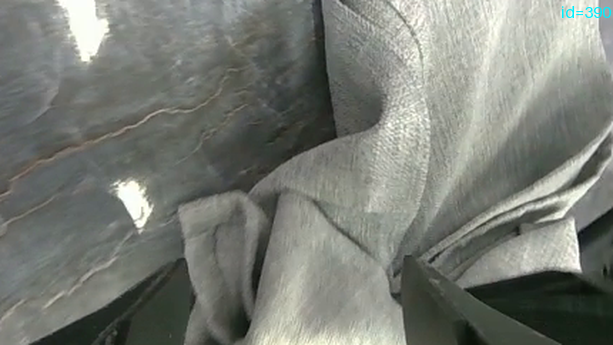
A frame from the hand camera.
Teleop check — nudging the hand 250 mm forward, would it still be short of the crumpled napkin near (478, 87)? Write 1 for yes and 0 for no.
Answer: 0
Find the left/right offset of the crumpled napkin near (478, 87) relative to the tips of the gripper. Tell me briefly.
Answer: That's 75 mm to the right.
